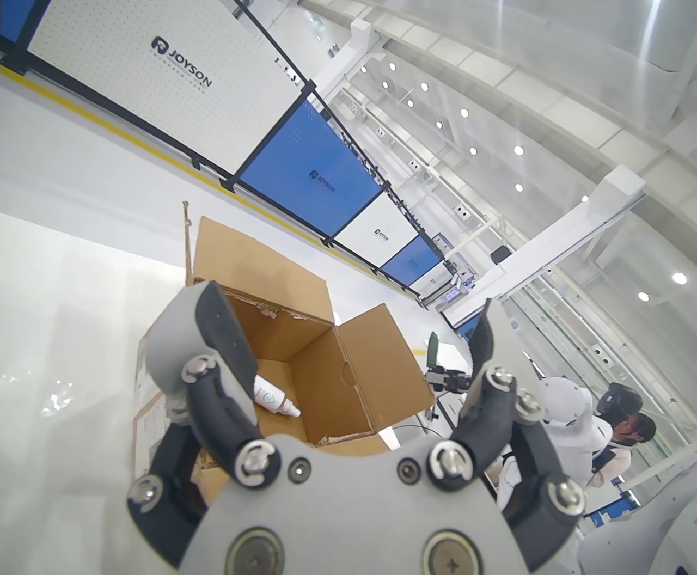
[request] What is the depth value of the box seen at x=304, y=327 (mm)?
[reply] 532
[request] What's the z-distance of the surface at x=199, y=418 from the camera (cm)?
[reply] 6.8
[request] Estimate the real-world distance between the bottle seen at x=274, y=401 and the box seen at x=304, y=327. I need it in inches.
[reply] 5.8
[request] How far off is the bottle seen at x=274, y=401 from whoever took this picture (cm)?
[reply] 47.3
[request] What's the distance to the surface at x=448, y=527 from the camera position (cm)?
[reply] 5.0
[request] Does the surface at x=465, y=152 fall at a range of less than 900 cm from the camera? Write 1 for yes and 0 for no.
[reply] 1
